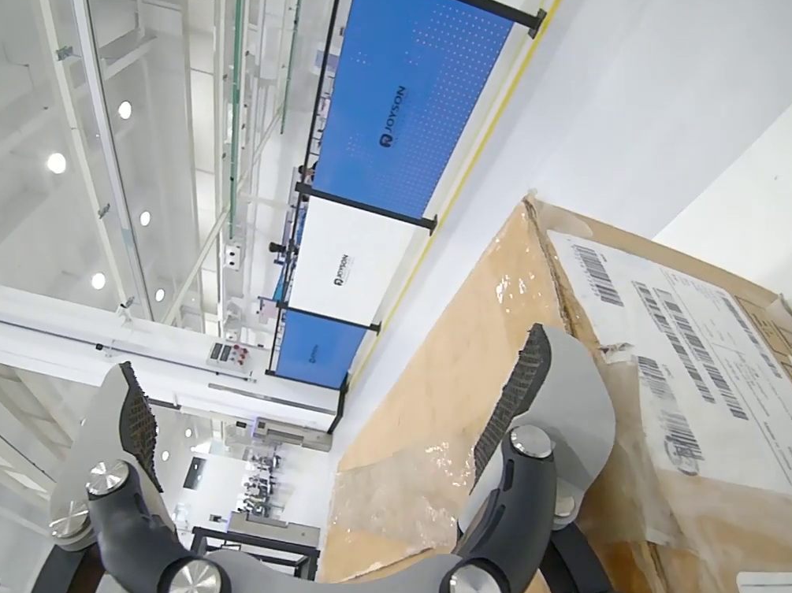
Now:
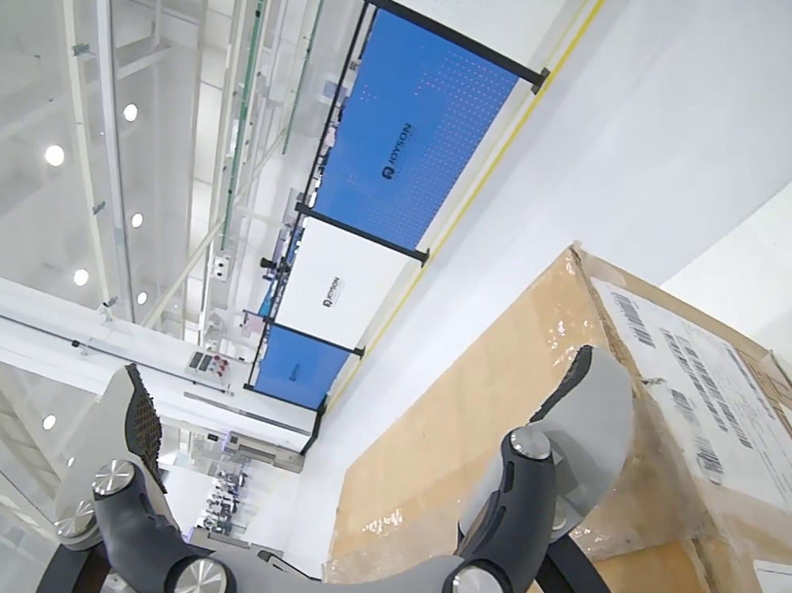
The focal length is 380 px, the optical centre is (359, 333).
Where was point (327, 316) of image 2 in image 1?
[339, 295]
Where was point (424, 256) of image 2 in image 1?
[432, 223]
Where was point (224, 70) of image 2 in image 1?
[213, 54]
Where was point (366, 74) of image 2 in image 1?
[353, 38]
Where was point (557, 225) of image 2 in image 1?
[561, 179]
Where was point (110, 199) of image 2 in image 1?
[114, 201]
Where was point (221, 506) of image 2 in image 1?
[258, 489]
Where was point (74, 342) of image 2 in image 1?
[98, 346]
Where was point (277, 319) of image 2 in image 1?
[291, 302]
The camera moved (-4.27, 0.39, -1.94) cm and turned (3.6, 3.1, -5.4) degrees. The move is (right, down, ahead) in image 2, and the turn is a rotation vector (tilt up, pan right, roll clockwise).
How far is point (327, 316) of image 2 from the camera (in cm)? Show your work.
Match in image 1: (339, 295)
Lens distortion: small
Without the rotation = (339, 295) rotated by (-3.6, -3.1, 5.4) degrees = (321, 316)
Parallax in x = 321 - 327 = -6 px, too small to triangulate
Estimated depth ≈ 350.8 cm
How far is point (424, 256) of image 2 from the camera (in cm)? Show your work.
Match in image 1: (432, 223)
Lens distortion: small
Without the rotation = (432, 223) rotated by (-3.6, -3.1, 5.4) degrees = (419, 255)
Parallax in x = 419 - 424 = -5 px, too small to triangulate
Estimated depth ≈ 302.4 cm
